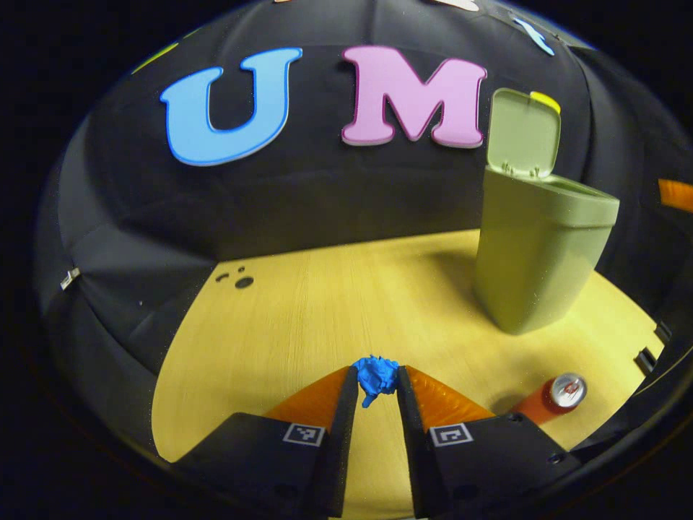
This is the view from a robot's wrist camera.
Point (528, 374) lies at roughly 227 millimetres from the camera.
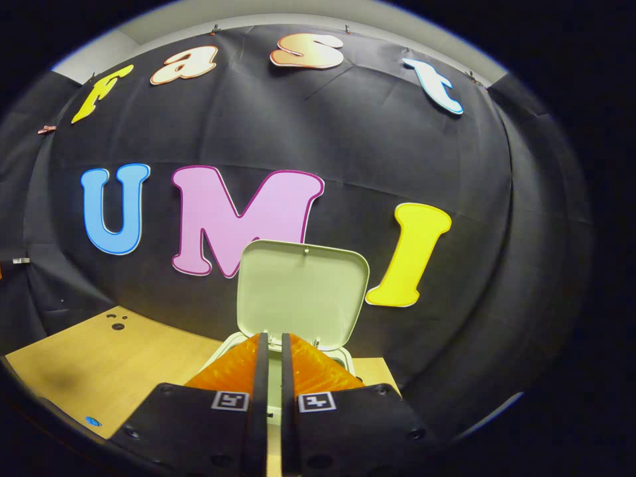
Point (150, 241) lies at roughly 436 millimetres from the camera.
